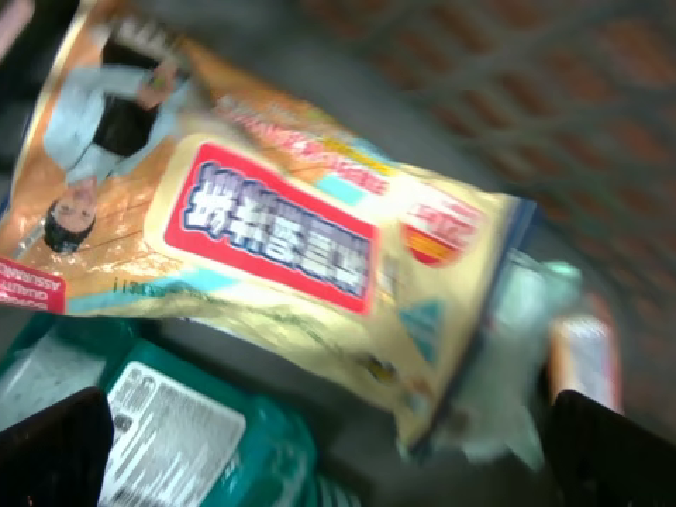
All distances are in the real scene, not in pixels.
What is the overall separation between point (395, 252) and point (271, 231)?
6.1cm

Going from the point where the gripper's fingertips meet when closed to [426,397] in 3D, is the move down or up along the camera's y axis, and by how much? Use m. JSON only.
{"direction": "down", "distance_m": 0.035}

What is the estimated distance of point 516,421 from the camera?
0.799 feet

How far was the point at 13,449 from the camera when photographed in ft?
0.224

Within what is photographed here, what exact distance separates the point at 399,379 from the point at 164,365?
105 mm

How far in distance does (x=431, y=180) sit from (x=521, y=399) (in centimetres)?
12.7

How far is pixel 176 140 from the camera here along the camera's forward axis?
175mm

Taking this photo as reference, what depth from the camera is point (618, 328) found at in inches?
11.15

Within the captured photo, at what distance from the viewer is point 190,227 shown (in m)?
0.172

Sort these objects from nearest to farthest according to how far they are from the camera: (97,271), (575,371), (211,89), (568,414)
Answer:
(568,414) < (97,271) < (211,89) < (575,371)

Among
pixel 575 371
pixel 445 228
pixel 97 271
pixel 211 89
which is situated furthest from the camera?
pixel 575 371

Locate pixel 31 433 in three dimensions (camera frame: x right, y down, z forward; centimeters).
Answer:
(-5.0, 2.9, 7.3)

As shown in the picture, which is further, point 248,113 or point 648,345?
point 648,345

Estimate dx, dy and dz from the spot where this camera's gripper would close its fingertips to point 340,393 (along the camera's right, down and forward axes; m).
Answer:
(0.004, 0.040, 0.146)

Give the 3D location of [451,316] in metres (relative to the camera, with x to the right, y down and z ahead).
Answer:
(0.055, 0.030, 0.224)

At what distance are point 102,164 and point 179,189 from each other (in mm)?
31

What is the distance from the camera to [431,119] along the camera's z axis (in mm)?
216

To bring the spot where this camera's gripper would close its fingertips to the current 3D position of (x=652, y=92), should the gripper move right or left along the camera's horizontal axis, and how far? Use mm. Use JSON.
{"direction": "right", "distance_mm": 95}

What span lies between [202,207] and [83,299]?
5.7 centimetres

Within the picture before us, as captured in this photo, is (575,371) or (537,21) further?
(575,371)

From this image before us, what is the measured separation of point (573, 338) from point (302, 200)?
167 mm

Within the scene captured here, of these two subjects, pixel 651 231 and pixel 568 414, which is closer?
pixel 568 414

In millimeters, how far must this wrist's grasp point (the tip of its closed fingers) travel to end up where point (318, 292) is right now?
94

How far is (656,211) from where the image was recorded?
18.6cm

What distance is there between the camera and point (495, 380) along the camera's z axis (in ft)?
0.798

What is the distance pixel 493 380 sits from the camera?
243 mm

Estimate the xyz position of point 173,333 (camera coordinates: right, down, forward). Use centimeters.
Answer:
(-7.7, 3.7, 21.3)
